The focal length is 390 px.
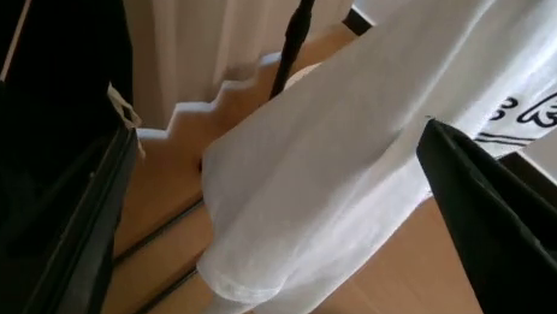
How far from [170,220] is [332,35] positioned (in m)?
1.018

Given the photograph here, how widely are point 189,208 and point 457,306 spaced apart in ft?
2.931

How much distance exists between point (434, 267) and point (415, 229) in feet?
0.441

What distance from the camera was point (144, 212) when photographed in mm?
1178

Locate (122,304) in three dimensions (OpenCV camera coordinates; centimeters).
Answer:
(-43.8, 41.5, 105.4)

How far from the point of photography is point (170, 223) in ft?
3.856

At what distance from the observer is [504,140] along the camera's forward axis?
0.674 feet

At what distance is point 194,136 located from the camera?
1337 mm

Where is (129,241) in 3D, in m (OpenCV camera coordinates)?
(-0.445, 0.251, 1.126)

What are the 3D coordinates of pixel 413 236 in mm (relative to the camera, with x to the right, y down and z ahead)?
(450, 267, 1345)

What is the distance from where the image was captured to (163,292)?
108.4 cm

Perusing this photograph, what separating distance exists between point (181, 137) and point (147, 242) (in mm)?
376

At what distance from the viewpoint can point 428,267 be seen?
130.0 centimetres

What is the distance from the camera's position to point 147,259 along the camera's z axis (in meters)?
1.123

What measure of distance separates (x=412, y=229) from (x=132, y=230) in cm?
91.3

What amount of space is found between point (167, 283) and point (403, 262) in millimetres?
749

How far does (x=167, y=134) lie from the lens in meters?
1.321

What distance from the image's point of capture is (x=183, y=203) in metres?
1.218
